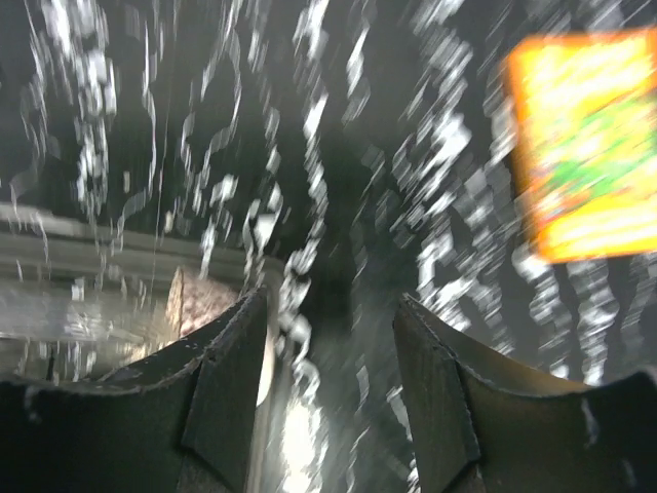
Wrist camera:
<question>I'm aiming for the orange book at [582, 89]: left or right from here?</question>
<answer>right</answer>
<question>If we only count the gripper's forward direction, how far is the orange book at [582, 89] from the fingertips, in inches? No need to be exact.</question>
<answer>about 10 inches</answer>
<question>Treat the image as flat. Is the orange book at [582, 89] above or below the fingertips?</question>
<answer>above</answer>
